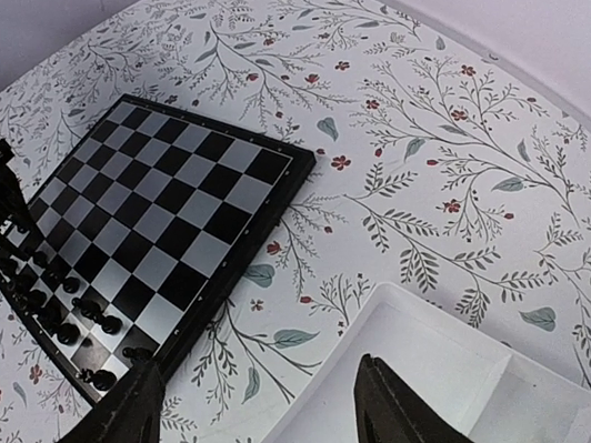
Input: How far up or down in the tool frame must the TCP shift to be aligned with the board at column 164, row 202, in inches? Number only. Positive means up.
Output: -2.8
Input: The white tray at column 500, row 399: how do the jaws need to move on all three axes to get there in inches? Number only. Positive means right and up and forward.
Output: [6.5, -4.8, 1.8]
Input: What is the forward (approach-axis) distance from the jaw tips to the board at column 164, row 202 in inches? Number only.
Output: 9.5
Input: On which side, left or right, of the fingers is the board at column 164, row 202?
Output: left
